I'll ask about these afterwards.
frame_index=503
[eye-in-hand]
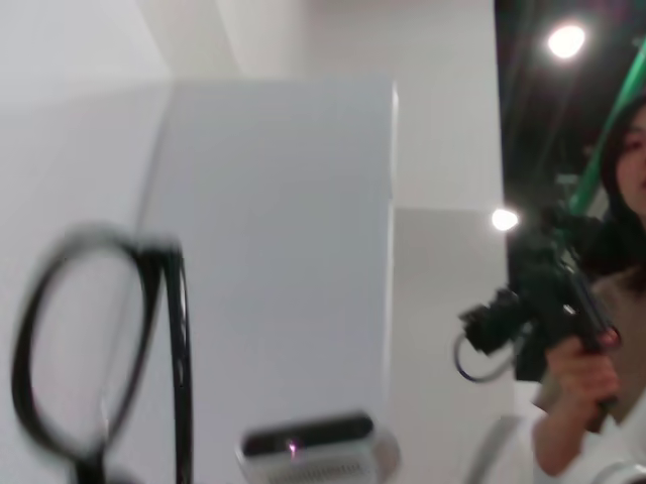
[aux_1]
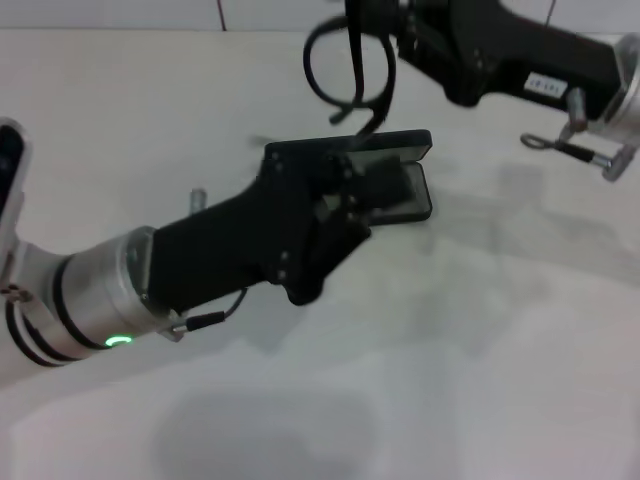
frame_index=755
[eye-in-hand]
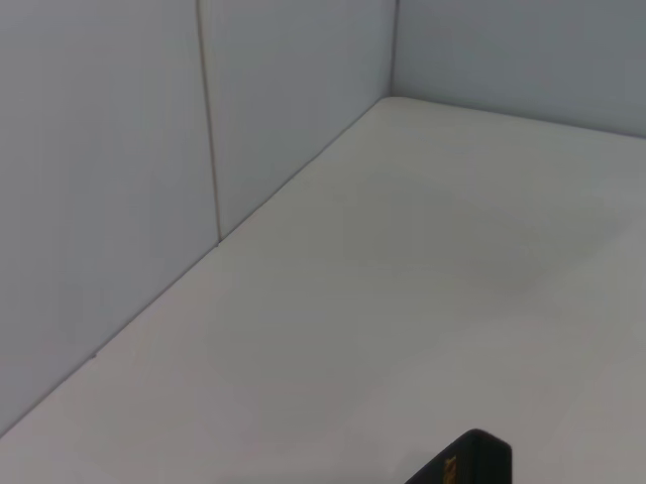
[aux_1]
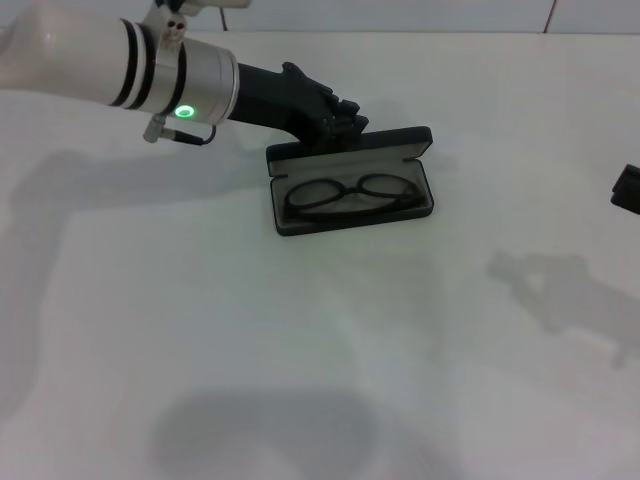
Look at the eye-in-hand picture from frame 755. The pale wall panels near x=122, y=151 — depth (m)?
About 0.35 m
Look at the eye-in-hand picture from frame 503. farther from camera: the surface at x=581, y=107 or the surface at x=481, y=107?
The surface at x=581, y=107
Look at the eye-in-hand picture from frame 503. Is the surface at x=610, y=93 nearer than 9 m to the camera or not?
Yes
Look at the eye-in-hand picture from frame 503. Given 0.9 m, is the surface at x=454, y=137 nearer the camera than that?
No
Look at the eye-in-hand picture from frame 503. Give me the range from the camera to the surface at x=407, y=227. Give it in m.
About 1.98 m
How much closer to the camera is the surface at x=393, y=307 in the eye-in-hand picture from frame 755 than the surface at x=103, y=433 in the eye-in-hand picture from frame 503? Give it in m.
0.35 m
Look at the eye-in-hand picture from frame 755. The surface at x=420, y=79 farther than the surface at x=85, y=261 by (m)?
About 0.36 m
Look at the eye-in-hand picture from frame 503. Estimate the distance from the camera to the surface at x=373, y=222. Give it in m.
About 0.87 m
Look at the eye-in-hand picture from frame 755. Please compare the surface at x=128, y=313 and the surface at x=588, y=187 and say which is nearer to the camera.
The surface at x=128, y=313
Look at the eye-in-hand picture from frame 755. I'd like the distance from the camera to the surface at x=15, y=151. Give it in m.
About 0.28 m
